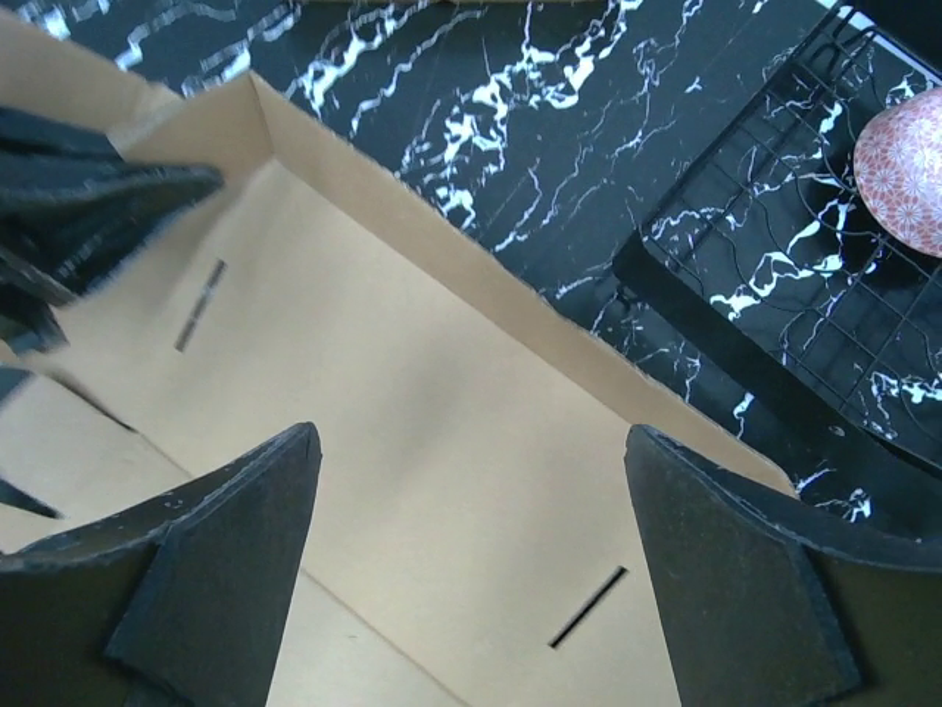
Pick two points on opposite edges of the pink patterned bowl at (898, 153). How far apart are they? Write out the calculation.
Real size ≈ 8.6 cm
Edge pixels: (897, 105), (897, 239)
Size in pixels = 239 − 105 = 134 px
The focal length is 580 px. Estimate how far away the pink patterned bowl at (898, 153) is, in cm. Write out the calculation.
Depth = focal length × real size ÷ size in pixels = 580 × 8.6 ÷ 134 = 37.2 cm
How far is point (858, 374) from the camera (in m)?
0.37
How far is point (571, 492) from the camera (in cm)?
33.2
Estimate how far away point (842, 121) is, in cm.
41.7
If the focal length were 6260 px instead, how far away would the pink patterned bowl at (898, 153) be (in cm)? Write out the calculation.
Depth = focal length × real size ÷ size in pixels = 6260 × 8.6 ÷ 134 = 401.8 cm
